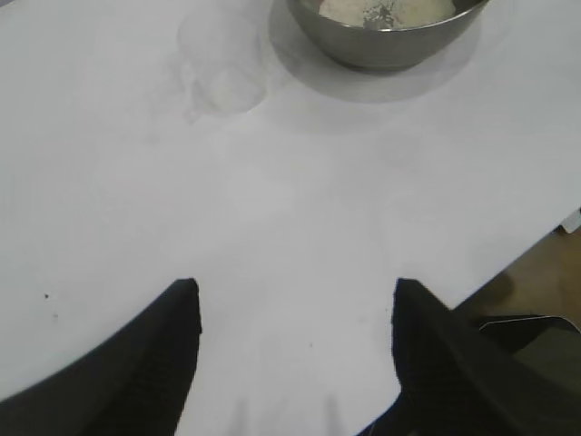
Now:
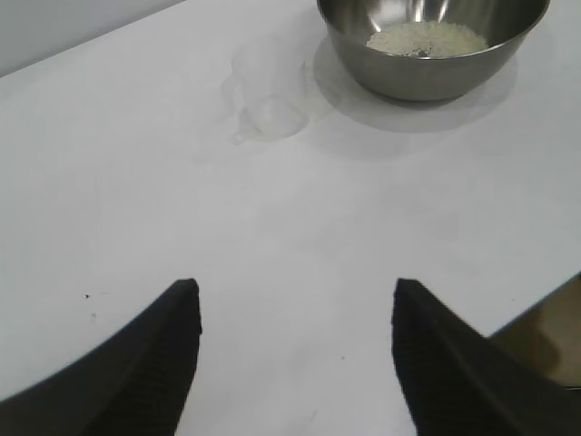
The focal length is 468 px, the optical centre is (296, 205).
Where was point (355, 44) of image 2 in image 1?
[312, 12]
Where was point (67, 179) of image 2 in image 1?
[10, 167]
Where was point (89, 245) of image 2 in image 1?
[42, 241]
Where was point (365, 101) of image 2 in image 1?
[325, 67]
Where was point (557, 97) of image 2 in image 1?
[520, 59]
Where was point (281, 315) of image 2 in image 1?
[250, 305]
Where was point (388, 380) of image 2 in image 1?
[358, 364]
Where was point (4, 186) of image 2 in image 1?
out of view
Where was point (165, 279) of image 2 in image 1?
[128, 274]
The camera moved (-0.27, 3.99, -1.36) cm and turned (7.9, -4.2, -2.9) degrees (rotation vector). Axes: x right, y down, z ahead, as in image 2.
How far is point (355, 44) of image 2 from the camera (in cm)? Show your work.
Same point in image 1: (312, 12)
Lens distortion: small
Corrected for the turn = (312, 12) rotated by (-7.9, 4.2, 2.9) degrees = (353, 85)
Shift in y = 85 - 44 = 41 px
Pixels from centre = 85 - 205 = -120 px
Depth = (focal length * move down - pixels from centre * move ahead) / shift = (468 * 3.99 - (-120) * (-1.36)) / 41 = (1867.32 - 163.2) / 41 = 1704.12 / 41 = 41.6 cm
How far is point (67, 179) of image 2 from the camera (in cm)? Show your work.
Same point in image 1: (10, 167)
Lens distortion: small
Corrected for the turn = (10, 167) rotated by (-7.9, 4.2, 2.9) degrees = (57, 219)
Shift in y = 219 - 179 = 40 px
Pixels from centre = 219 - 205 = 14 px
Depth = (focal length * move down - pixels from centre * move ahead) / shift = (468 * 3.99 - 14 * (-1.36)) / 40 = (1867.32 - (-19.04)) / 40 = 1886.36 / 40 = 47.2 cm
